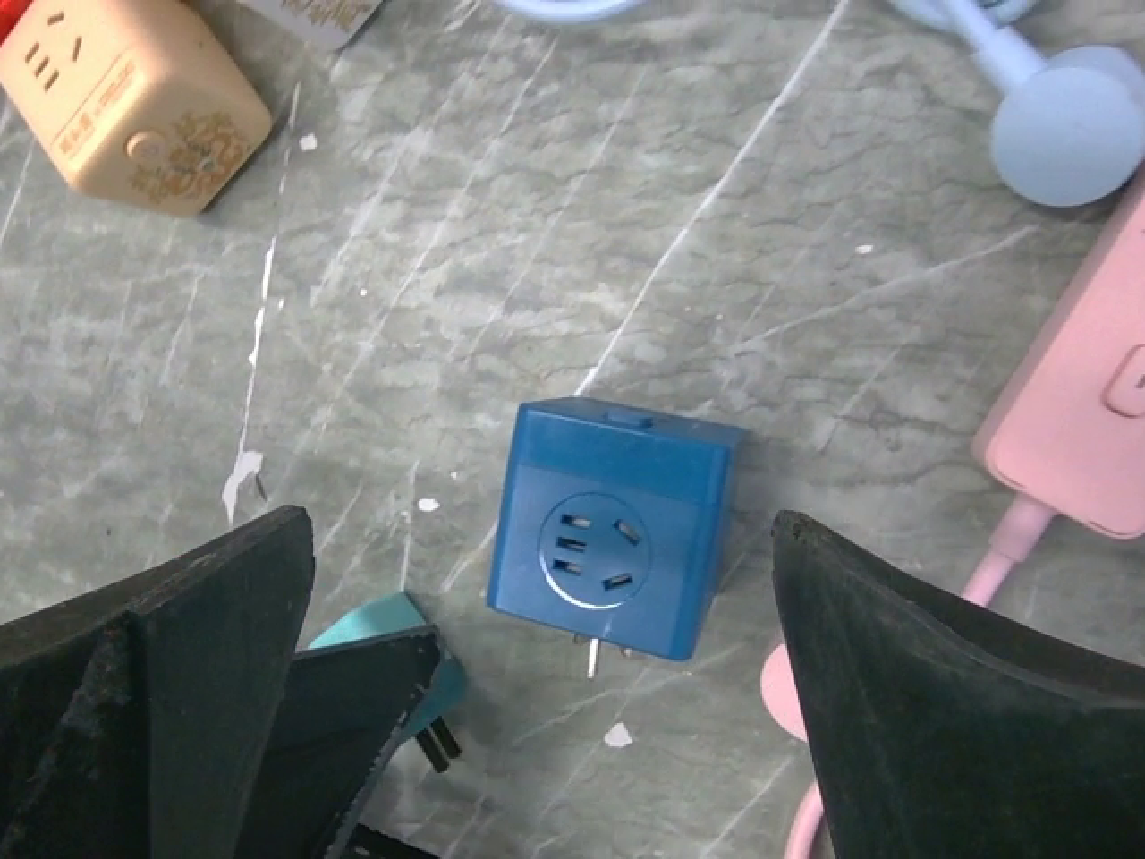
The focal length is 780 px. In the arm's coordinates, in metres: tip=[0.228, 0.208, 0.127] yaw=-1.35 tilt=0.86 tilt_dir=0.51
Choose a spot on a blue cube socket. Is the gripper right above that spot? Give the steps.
Blue cube socket: at (619, 473)
Going straight down, the gripper lands at: (617, 486)
Gap right in the image ≈ 0.000 m
Gap up in the image ≈ 0.003 m
Image right, in the arm's axes = (cos(yaw), sin(yaw)) = (cos(-1.35), sin(-1.35)) = (0.219, -0.976)
Image up, in the arm's axes = (-sin(yaw), cos(yaw)) = (0.976, 0.219)
Move = gap right · image right + gap up · image up = 0.000 · (0.219, -0.976) + 0.003 · (0.976, 0.219) = (0.003, 0.001) m
Goal = tip + move = (0.228, 0.208) + (0.003, 0.001) = (0.231, 0.209) m
Length of the move = √(0.003² + 0.001²) = 0.003 m
Lined up (within 0.02 m)? 0.003 < 0.02, so yes
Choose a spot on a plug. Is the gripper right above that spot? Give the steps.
Plug: at (126, 85)
Going straight down, the gripper lands at: (617, 486)
Gap right in the image ≈ -0.158 m
Gap up in the image ≈ 0.121 m
Image right, in the arm's axes = (cos(yaw), sin(yaw)) = (cos(-1.35), sin(-1.35)) = (0.219, -0.976)
Image up, in the arm's axes = (-sin(yaw), cos(yaw)) = (0.976, 0.219)
Move = gap right · image right + gap up · image up = -0.158 · (0.219, -0.976) + 0.121 · (0.976, 0.219) = (0.083, 0.181) m
Goal = tip + move = (0.228, 0.208) + (0.083, 0.181) = (0.311, 0.389) m
Length of the move = √(0.083² + 0.181²) = 0.199 m
Lined up (within 0.02 m)? 0.199 ≥ 0.02, so no
